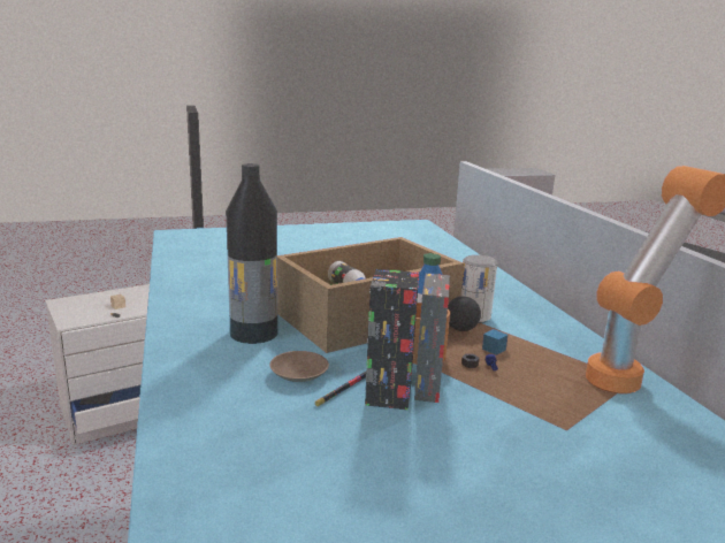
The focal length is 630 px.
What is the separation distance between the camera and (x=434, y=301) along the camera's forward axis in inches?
35.70

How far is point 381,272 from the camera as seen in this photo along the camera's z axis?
3.062ft

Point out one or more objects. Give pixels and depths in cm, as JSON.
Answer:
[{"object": "bowl", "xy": [298, 366], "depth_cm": 103.9}, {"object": "can", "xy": [480, 282], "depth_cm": 121.6}, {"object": "ball", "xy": [464, 313], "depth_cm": 117.1}, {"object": "bottle", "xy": [252, 260], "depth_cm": 106.9}]

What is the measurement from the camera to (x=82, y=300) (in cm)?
239.7

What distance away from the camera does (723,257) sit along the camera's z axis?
1.887 meters

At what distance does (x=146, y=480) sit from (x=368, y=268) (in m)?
0.690

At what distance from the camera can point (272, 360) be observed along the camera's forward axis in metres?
1.021

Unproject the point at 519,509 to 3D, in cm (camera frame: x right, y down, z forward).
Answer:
(18.2, 27.7, 74.3)

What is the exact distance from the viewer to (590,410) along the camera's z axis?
959 millimetres

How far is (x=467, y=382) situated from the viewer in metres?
1.021

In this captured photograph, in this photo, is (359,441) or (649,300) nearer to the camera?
(359,441)

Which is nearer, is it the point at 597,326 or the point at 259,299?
the point at 259,299

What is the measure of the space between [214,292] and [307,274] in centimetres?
31.7

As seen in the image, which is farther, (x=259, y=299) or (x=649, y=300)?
(x=259, y=299)

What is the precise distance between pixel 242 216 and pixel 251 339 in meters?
0.225

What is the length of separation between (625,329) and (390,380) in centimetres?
37.5

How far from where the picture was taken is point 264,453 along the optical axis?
81.7 cm

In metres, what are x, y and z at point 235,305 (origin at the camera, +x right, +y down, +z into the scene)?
(-0.224, 0.060, 1.104)
